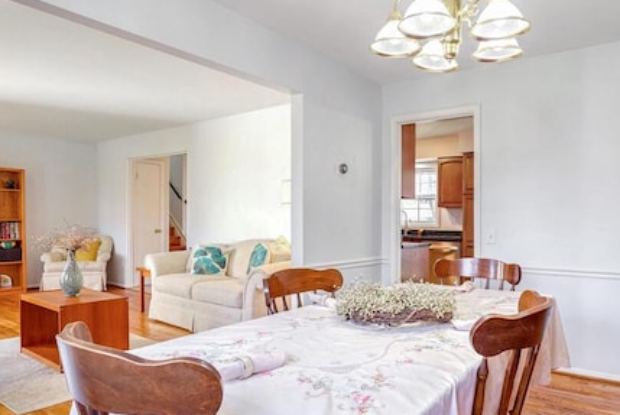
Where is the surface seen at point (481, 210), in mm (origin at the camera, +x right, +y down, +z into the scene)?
(1380, 23, 3448)

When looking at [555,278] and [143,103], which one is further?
[143,103]

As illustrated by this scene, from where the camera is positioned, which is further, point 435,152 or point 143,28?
point 435,152

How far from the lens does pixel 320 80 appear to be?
3417 mm

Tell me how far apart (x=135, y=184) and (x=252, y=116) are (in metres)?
2.70

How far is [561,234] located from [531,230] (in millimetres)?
216

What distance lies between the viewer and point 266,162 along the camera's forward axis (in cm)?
555

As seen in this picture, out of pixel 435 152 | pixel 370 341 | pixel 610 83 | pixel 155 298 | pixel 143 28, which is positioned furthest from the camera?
pixel 435 152

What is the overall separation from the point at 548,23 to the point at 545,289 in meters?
1.83

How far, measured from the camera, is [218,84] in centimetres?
442

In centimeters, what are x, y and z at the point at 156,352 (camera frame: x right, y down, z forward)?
(-44, 42, 137)

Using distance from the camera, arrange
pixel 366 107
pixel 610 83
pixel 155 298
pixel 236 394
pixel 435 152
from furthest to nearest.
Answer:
pixel 435 152 > pixel 155 298 > pixel 366 107 > pixel 610 83 > pixel 236 394

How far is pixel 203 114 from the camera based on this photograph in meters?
5.89

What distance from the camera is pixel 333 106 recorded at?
3538 mm

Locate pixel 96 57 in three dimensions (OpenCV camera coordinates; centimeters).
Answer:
(-163, -116, 377)

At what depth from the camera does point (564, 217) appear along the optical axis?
3.03m

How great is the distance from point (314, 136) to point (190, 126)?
367 centimetres

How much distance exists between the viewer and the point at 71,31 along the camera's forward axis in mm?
3260

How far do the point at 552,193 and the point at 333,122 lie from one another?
174 centimetres

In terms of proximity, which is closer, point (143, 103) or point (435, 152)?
point (143, 103)

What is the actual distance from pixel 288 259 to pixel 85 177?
4.90 metres

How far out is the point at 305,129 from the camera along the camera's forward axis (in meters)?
3.29

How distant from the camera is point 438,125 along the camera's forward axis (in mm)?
6181
